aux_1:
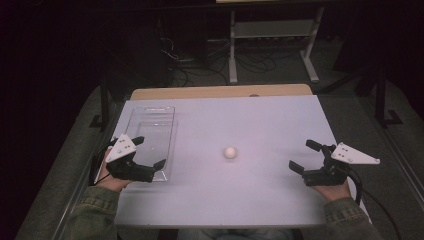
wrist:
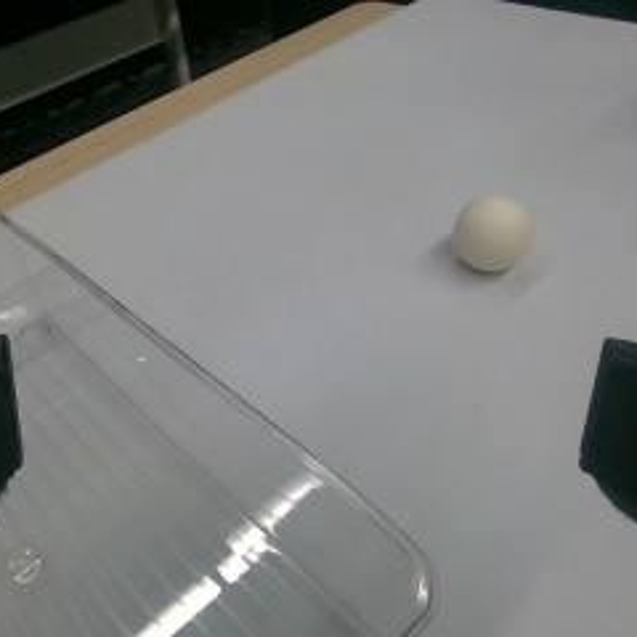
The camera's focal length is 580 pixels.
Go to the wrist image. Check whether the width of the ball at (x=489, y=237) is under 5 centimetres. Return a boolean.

True

